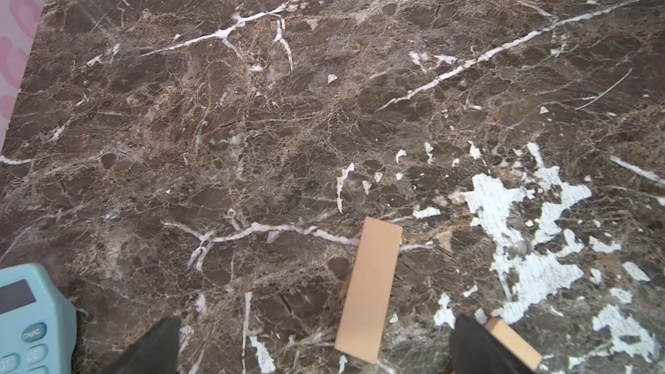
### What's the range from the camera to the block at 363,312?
around 20.0cm

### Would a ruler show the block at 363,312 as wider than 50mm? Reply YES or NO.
NO

